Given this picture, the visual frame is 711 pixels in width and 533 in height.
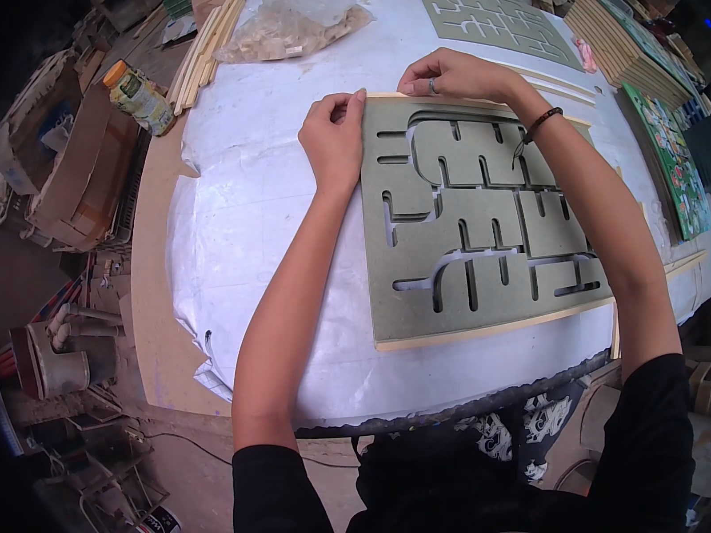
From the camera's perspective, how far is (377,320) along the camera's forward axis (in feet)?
0.90

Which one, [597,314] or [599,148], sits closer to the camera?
[597,314]

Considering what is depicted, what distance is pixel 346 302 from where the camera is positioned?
310 mm

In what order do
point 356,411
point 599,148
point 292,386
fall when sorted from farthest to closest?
point 599,148, point 356,411, point 292,386

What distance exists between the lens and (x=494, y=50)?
0.35 metres

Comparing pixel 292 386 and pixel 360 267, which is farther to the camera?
pixel 360 267

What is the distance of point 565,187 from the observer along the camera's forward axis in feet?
0.68

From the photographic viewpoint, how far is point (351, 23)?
341 mm

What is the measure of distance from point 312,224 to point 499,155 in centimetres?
25.7

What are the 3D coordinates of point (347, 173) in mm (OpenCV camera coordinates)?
(-9, -95, 272)

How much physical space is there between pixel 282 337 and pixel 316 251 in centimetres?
8.9

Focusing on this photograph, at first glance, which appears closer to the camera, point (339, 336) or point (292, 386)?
point (292, 386)

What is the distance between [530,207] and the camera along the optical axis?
0.29m

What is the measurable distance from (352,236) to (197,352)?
0.818 ft

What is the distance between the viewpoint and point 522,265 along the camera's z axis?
278 millimetres

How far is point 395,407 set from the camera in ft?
0.95

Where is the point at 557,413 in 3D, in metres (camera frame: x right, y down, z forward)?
(0.358, 0.277, 0.343)

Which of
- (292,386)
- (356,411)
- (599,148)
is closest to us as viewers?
(292,386)

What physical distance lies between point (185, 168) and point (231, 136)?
3.32 inches

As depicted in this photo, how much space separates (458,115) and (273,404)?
41.4cm

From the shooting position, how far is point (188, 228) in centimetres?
31.6

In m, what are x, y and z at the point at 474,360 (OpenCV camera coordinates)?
(0.144, 0.117, 0.300)

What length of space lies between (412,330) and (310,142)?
0.752 feet
